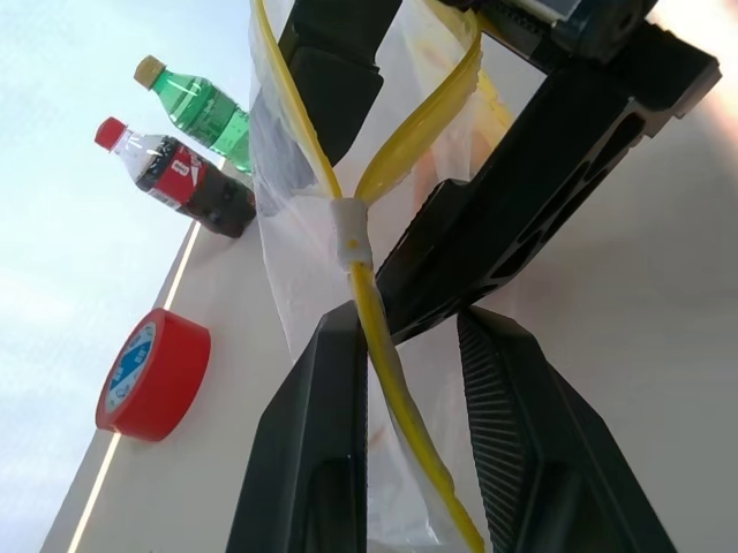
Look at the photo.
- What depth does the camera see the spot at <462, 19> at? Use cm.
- Around 11.1 cm
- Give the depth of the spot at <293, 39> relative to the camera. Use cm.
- Around 11.0 cm
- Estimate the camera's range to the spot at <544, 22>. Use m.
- Around 0.083 m
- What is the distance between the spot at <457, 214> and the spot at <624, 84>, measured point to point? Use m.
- Around 0.038 m
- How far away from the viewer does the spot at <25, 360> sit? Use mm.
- Around 626 mm
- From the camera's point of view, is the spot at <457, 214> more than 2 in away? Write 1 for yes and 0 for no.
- 1
